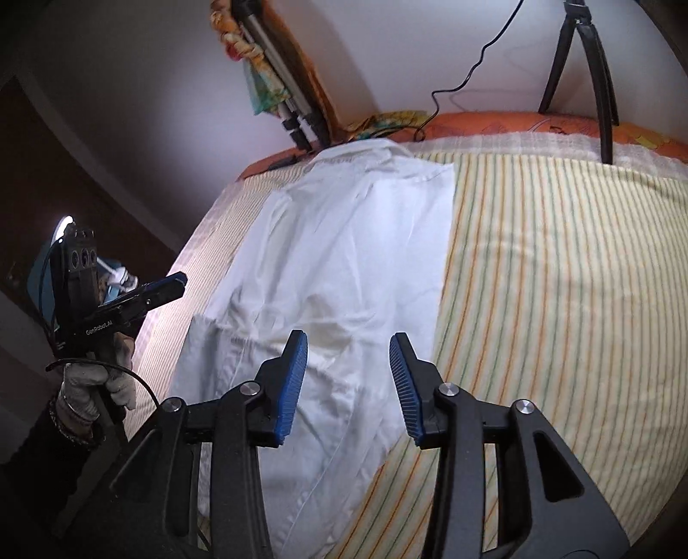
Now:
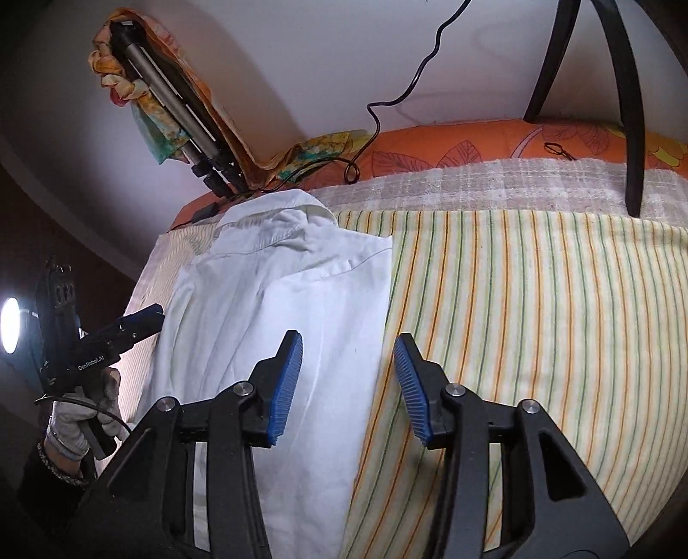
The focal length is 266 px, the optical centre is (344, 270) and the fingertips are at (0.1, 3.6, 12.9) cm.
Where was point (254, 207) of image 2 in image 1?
[344, 149]
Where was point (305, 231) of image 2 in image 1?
[394, 160]
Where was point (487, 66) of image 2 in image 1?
[513, 74]
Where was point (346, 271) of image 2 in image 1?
[423, 181]
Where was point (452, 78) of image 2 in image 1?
[490, 81]
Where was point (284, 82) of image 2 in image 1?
[371, 68]
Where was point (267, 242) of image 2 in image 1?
[360, 169]
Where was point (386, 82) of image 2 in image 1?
[446, 79]
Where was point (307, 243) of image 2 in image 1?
[395, 166]
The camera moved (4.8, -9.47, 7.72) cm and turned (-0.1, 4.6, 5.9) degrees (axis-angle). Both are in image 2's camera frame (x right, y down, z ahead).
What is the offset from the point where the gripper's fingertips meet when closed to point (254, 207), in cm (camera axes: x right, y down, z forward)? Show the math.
In image 1: (344, 149)
Lens distortion: too large to triangulate
Depth by eye ≈ 24.1 cm
Right of the camera ≈ -8.7 cm
Down from the camera ≈ -6.1 cm
Offset = (right, down, depth) - fingertips = (-8.7, -6.1, 24.1) - (0.1, 3.6, 12.9) = (-8.8, -9.7, 11.2) cm
Between the fingers? no
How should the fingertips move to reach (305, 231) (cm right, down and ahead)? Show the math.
In image 1: (394, 160)
Lens distortion: too large to triangulate
Depth by eye ≈ 19.6 cm
Right of the camera = (x - centre x) · depth / focal length = (305 - 344) · 19.6 / 266 = -2.9 cm
Down from the camera = (y - centre y) · depth / focal length = (231 - 270) · 19.6 / 266 = -2.9 cm
Offset = (right, down, depth) - fingertips = (-2.9, -2.9, 19.6) - (0.1, 3.6, 12.9) = (-3.0, -6.5, 6.7) cm
Between the fingers? no
